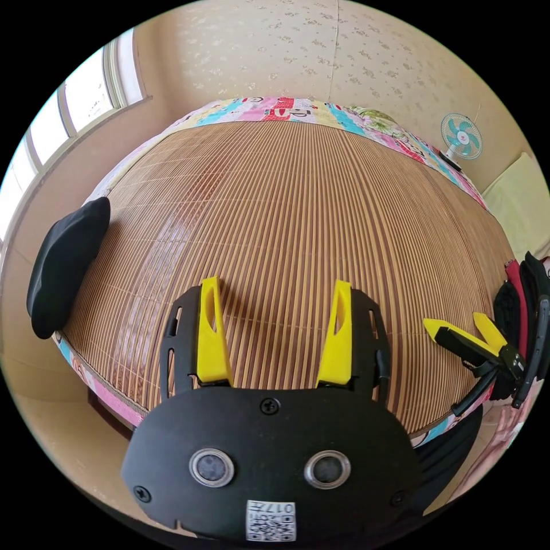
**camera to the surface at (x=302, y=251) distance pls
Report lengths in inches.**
It's 7.0 inches away.

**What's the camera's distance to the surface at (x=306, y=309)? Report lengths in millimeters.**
The depth is 152 millimeters.

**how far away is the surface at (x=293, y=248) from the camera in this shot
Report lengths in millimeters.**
About 180 millimeters.

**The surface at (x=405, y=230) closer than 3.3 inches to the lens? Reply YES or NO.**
NO

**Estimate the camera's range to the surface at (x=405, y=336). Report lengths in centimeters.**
Approximately 13.8 centimeters.

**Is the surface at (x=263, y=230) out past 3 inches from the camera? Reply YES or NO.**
YES

